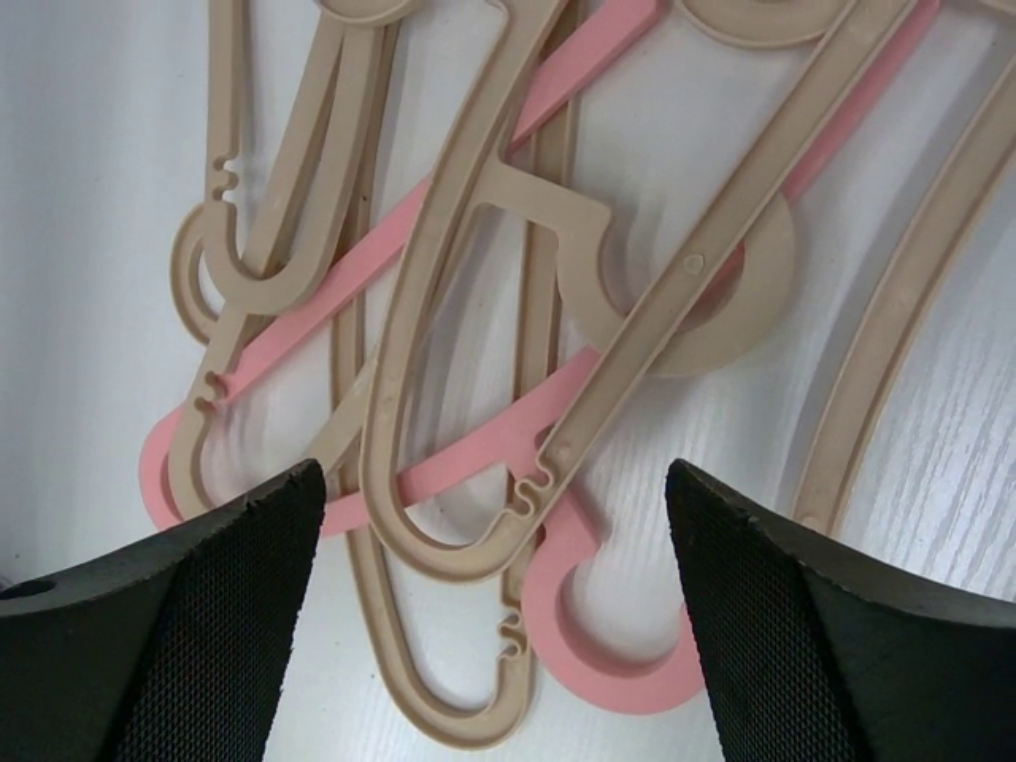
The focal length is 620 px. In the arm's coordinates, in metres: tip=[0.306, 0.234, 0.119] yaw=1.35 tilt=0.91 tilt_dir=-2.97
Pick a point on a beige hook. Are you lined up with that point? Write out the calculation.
Beige hook: pixel (961, 194)
Where the gripper would land if it went straight down: (599, 430)
Gap right in the picture ≈ 0.108 m
Gap up in the picture ≈ 0.076 m
Picture right, in the arm's axes = (cos(yaw), sin(yaw)) = (cos(1.35), sin(1.35)) = (0.219, 0.976)
Picture up, in the arm's axes = (-sin(yaw), cos(yaw)) = (-0.976, 0.219)
Move = gap right × picture right + gap up × picture up = 0.108 × (0.219, 0.976) + 0.076 × (-0.976, 0.219) = (-0.051, 0.122) m
New position = tip + move = (0.306, 0.234) + (-0.051, 0.122) = (0.255, 0.356) m
Length of the move = √((-0.051)² + 0.122²) = 0.132 m
Lined up (within 0.02 m)? 0.132 ≥ 0.02, so no
